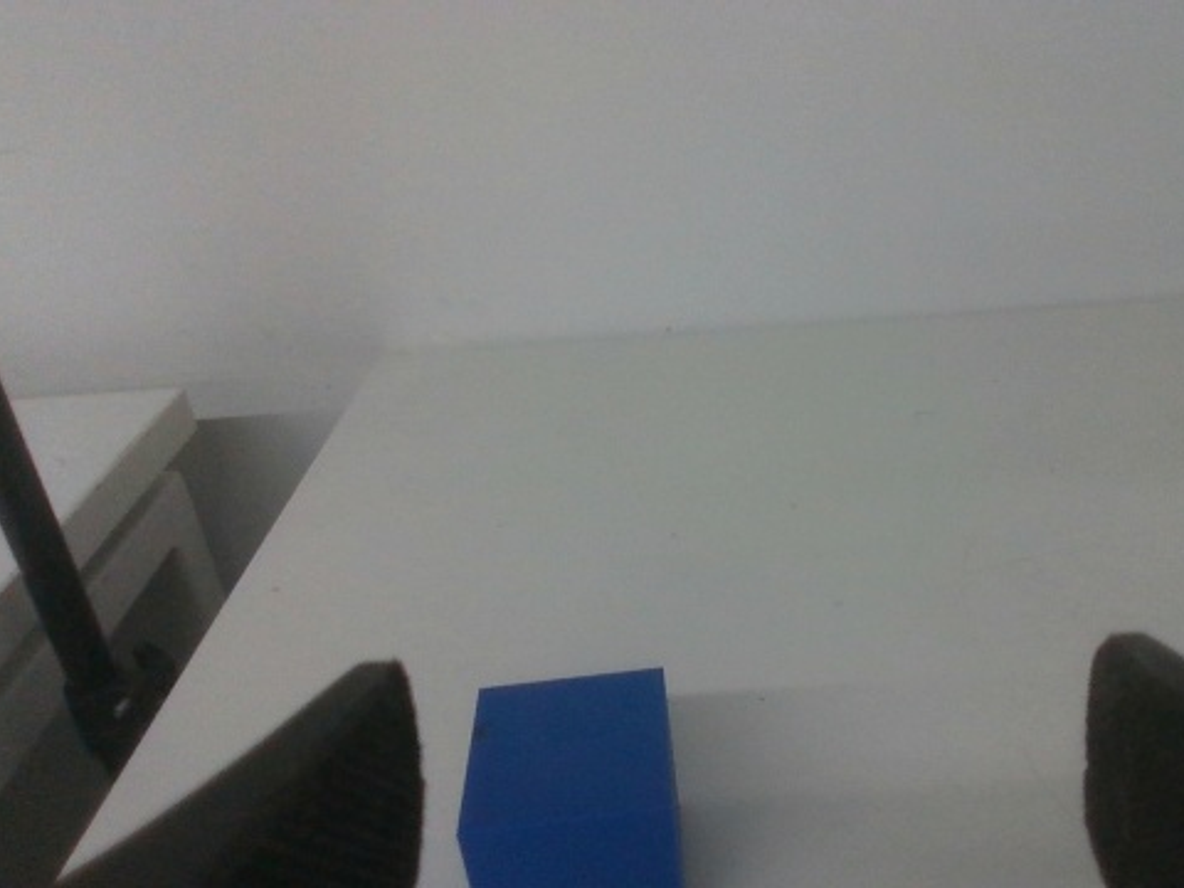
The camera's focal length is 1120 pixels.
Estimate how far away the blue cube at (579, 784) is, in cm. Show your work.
Physical span: about 5.3 cm
Opposite edges: (461, 793), (675, 777)
Span in the image = sqrt((675 - 461)^2 + (793 - 777)^2) = 215 px
Distance from the camera = focal length * physical span / span in the image = 1120 * 5.3 / 215 = 27.6 cm
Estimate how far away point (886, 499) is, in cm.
48.2
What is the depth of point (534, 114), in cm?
59.7
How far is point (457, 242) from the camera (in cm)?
63.3
